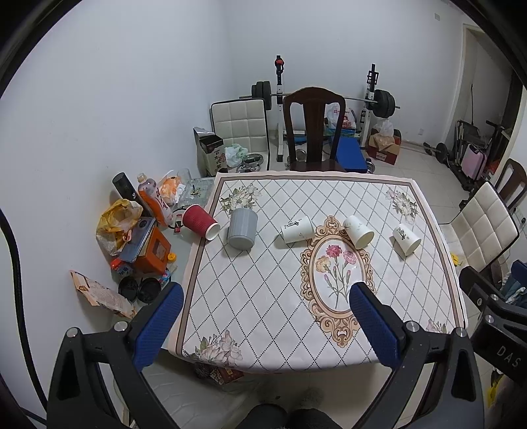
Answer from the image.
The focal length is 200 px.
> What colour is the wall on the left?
The wall on the left is white.
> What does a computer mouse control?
A computer mouse controls the pointer on the screen.
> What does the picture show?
It shows a table with a few cups on it in a cluttered room, seen from above a robotic gripper.
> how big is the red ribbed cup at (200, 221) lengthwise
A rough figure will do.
127mm
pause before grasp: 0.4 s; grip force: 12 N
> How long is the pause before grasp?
0.4 seconds
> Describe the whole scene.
A table with a patterned white cover stands in a room, with several cups lying or standing on it. Chairs are around the table, and a barbell on a rack is against the back wall. Assorted packets, bottles and other items are gathered on the left, and gripper parts show at the bottom and right edges.
